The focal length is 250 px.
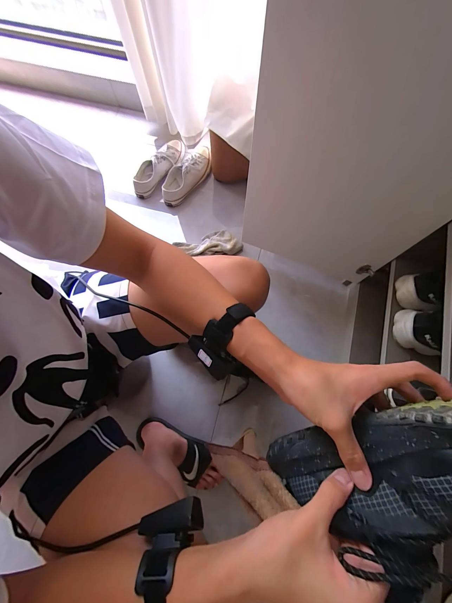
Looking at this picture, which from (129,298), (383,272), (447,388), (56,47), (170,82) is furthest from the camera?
(56,47)

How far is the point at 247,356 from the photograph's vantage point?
0.962 feet

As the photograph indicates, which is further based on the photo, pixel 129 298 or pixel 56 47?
pixel 56 47

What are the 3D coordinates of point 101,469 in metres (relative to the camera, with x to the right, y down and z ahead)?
(-0.184, 0.250, 0.373)

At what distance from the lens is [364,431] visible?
25.6 centimetres

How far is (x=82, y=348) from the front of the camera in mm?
351

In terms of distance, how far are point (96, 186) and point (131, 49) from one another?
100.0 centimetres

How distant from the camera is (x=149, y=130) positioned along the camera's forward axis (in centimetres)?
112.5

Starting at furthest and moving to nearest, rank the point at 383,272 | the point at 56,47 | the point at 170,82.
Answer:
the point at 56,47 → the point at 170,82 → the point at 383,272

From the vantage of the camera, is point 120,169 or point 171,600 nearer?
point 171,600

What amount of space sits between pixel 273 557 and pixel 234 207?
106.5 cm

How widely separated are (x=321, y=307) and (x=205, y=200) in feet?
2.15

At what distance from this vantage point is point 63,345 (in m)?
0.32

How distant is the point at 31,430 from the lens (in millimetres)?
303

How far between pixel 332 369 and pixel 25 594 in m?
0.39

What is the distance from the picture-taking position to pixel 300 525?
222 millimetres

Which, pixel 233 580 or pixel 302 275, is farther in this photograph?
pixel 302 275

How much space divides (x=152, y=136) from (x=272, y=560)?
1391mm

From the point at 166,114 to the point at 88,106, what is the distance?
44.9 centimetres

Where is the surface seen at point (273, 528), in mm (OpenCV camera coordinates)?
(43, 206, 229)

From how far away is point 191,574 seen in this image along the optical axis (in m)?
0.23

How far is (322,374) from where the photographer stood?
0.26 meters

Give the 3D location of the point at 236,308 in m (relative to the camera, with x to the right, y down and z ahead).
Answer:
(0.013, 0.009, 0.309)
